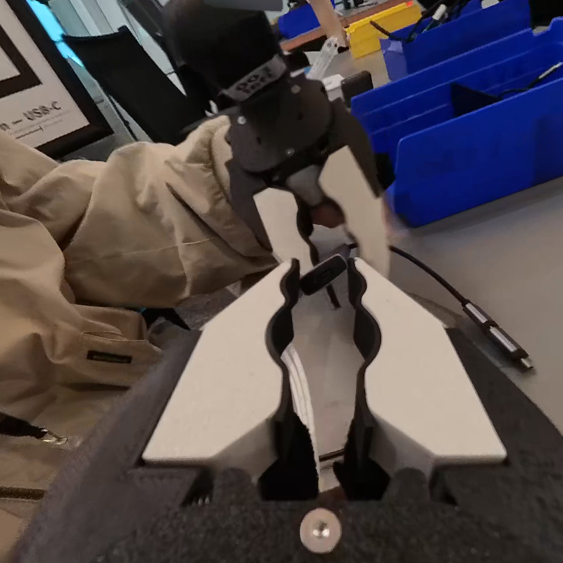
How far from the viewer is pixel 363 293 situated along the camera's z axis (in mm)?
108

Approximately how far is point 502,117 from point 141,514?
36.4 centimetres

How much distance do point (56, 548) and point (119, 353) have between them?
1.041 feet

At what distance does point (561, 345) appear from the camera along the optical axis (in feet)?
0.656

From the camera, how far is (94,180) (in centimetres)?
39.4

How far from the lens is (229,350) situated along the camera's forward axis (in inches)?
3.51

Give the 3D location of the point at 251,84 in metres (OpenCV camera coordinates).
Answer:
(-0.015, -0.118, 0.217)

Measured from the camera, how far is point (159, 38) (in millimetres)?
1729

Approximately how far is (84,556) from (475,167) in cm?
37.4

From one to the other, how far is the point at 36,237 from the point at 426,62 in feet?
2.756

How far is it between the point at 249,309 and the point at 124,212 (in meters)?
0.319

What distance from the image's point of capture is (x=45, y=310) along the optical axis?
0.332 m

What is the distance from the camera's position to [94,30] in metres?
4.401

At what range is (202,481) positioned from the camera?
0.063m

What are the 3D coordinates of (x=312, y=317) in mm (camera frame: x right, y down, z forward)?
(33, 35, 317)

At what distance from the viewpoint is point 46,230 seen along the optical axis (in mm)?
375

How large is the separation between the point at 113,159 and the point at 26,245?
0.114m

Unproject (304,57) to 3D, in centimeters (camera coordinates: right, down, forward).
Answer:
(18.5, -147.2, 232.0)
